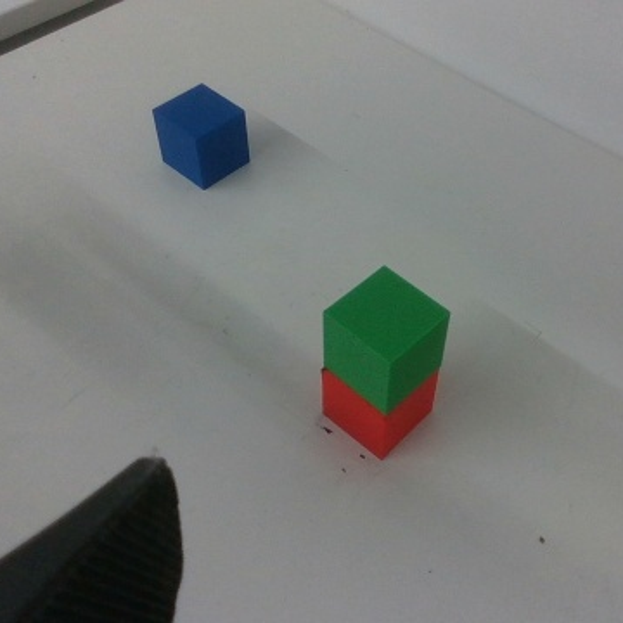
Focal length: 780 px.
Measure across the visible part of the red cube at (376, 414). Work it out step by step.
Actual size ~ 6.5 cm
Endpoints: (323, 414), (425, 415)
Size in pixels = sqrt((425 - 323)**2 + (415 - 414)**2) = 102 px
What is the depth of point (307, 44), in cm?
78.4
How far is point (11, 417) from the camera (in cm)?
49.2
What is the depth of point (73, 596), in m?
0.08
